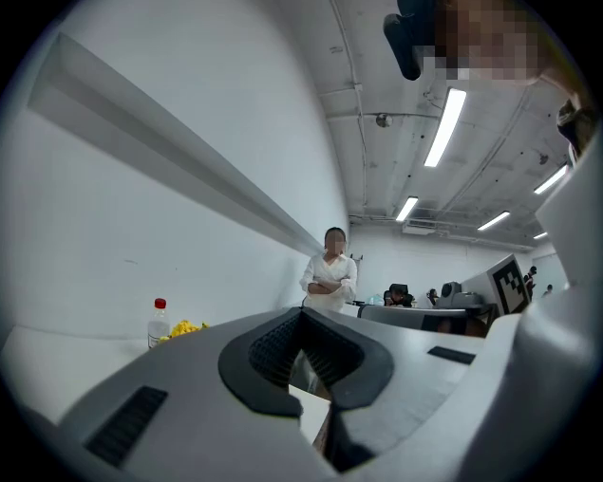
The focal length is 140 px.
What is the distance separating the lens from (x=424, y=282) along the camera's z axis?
3.517 meters

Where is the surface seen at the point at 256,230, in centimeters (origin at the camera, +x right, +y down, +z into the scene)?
(-27.4, -6.7, 85.3)

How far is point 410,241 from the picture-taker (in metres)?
3.989

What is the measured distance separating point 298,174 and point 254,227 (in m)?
0.475

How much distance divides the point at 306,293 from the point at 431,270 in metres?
4.330

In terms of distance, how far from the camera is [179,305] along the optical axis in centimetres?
44.9

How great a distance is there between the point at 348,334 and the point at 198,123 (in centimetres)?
57.4

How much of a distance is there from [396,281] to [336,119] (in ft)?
14.563

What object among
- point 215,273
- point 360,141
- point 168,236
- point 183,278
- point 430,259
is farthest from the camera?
point 430,259

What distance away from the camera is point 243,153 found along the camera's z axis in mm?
488

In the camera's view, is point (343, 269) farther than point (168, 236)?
Yes

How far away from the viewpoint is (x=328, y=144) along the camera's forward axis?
1.619m

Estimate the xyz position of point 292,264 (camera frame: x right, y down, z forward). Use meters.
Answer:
(-0.082, 0.225, 1.366)

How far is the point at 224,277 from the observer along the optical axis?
0.663 metres

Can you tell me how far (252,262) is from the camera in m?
0.843

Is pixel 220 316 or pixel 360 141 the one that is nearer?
pixel 220 316

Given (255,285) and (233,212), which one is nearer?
(233,212)

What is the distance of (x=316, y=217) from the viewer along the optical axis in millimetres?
1374

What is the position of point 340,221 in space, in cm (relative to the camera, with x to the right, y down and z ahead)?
(78.2, -39.1, 280.5)

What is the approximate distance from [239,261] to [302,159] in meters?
0.827

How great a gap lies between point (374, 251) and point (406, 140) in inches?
133.82

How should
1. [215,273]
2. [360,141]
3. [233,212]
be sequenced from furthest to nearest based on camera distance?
[360,141], [233,212], [215,273]

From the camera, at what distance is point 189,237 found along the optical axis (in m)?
0.483
